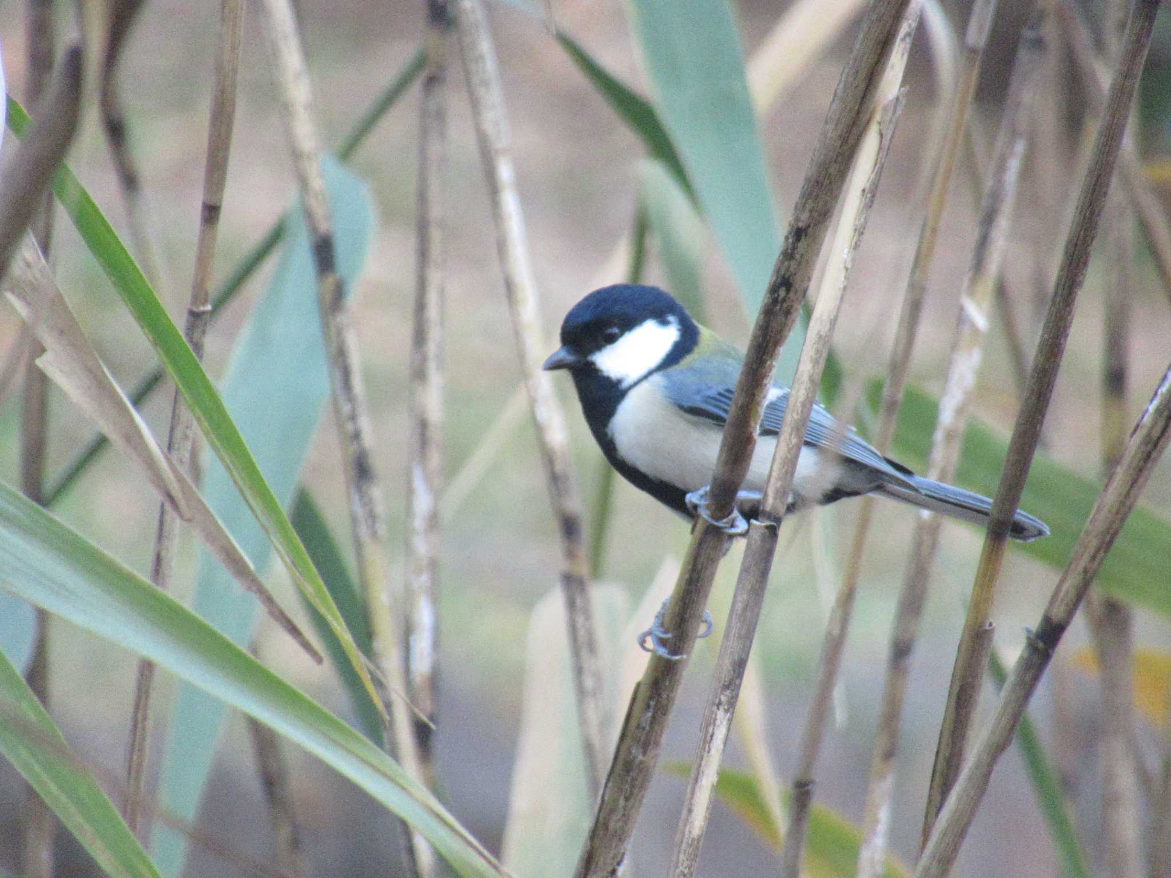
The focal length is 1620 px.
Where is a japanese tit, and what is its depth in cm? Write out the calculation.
Pixel: (692, 400)
Edges: (562, 344), (1047, 534)
Size in the image = sqrt((1047 - 562)**2 + (534 - 344)**2) = 521 px
Physical size ~ 12.8 cm
Depth = focal length * physical size / size in the image = 1620 * 12.8 / 521 = 39.8 cm
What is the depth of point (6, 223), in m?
0.203
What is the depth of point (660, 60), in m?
0.327
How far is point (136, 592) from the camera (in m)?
0.230
